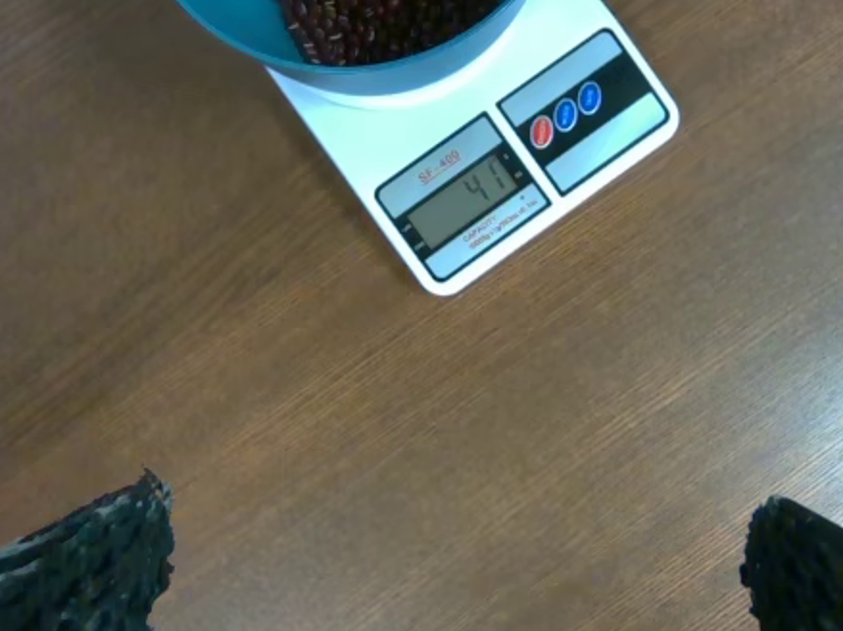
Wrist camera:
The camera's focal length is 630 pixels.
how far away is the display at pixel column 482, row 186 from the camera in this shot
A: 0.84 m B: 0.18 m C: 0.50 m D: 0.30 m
D

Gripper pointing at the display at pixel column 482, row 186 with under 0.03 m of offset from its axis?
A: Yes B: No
A

